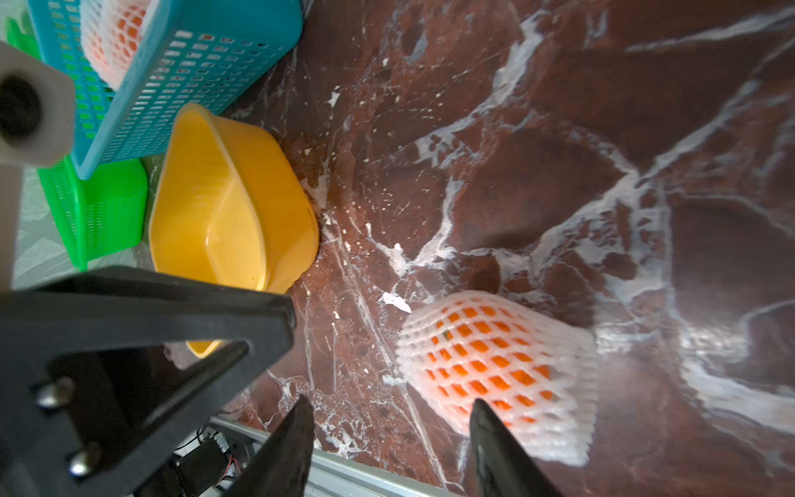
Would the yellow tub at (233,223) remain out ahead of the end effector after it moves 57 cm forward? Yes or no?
no
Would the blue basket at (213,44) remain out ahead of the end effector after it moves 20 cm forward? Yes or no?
no
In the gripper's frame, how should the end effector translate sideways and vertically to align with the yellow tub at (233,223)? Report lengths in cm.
18.7 left, 3.4 down
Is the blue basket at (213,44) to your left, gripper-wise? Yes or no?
yes
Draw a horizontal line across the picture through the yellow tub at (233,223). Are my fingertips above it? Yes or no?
no
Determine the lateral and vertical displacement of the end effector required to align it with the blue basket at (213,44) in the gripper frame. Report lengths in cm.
11.9 left, 11.9 up
